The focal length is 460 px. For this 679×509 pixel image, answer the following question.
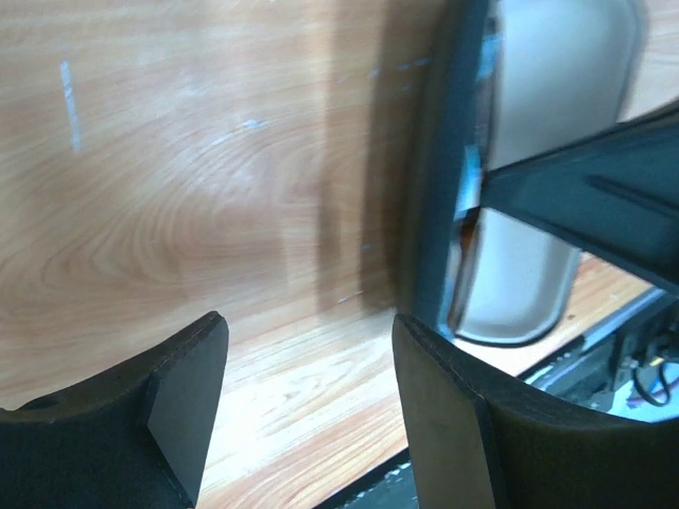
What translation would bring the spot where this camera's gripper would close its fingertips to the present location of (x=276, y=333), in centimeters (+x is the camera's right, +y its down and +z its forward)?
(-1.5, 1.2, 3.8)

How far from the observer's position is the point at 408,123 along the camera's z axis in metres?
0.193

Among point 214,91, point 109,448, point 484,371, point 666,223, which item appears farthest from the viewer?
point 666,223

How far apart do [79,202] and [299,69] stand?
83 millimetres

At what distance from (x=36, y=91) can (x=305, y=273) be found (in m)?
0.109

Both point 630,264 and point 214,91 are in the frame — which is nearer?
point 214,91

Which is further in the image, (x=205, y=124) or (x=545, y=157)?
(x=545, y=157)

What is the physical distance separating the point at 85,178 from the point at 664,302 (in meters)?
0.499

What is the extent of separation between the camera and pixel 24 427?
0.044 metres

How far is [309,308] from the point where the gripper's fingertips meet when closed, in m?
0.044

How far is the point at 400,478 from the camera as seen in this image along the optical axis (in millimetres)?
281

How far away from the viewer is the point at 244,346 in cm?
17.9

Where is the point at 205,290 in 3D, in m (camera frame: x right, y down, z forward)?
(-0.048, 0.013, 0.160)

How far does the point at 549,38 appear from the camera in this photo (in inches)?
7.64

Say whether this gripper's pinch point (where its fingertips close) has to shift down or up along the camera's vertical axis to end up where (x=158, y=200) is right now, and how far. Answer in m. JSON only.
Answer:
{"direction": "up", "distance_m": 0.037}

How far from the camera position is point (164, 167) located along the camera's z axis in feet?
0.453

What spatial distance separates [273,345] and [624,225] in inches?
5.44

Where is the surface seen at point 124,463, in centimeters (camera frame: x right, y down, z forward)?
(-3.4, 3.3, 6.9)

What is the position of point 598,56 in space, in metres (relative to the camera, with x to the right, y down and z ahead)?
(0.104, -0.080, 0.191)

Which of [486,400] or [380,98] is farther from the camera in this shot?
[380,98]

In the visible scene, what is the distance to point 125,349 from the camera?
5.87 inches

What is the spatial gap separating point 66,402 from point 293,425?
0.504 feet

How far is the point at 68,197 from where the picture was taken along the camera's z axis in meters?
0.124

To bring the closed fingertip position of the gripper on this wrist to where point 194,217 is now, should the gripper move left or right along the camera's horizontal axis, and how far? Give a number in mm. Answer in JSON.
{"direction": "left", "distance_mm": 37}

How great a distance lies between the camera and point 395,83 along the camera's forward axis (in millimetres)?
182

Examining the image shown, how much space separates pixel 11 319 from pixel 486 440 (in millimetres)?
129

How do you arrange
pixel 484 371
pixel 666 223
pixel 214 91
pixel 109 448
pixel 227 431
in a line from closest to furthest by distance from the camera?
1. pixel 109 448
2. pixel 484 371
3. pixel 214 91
4. pixel 666 223
5. pixel 227 431
